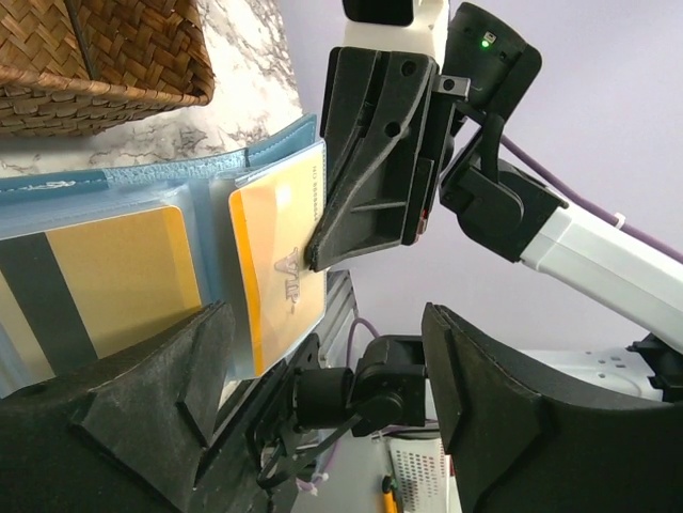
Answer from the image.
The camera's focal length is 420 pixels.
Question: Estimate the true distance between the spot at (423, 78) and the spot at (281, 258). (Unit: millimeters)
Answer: 117 millimeters.

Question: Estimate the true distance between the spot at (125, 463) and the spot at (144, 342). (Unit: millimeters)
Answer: 34 millimeters.

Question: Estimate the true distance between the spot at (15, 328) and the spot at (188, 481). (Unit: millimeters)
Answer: 63 millimeters.

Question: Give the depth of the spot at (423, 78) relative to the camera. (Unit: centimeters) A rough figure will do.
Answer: 21 centimeters.

